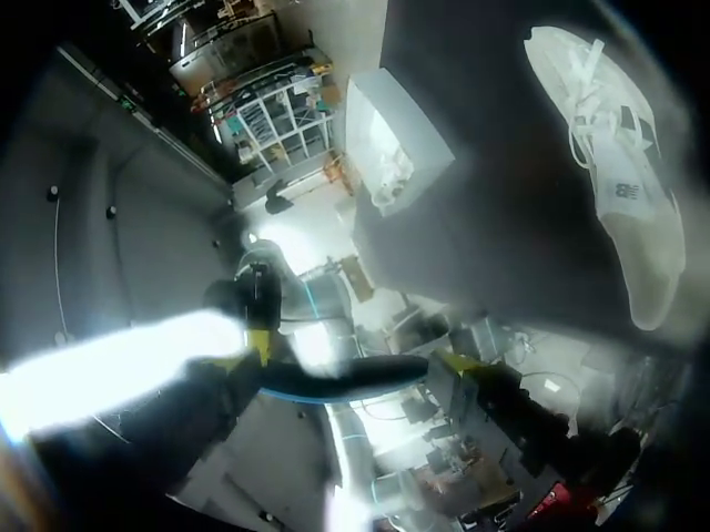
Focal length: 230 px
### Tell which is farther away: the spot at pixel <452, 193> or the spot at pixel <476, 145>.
It's the spot at pixel <452, 193>.

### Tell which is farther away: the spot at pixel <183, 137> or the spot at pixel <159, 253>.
It's the spot at pixel <183, 137>.

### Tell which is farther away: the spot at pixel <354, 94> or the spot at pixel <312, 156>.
It's the spot at pixel <312, 156>.

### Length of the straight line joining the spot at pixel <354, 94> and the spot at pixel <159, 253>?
About 302 cm.

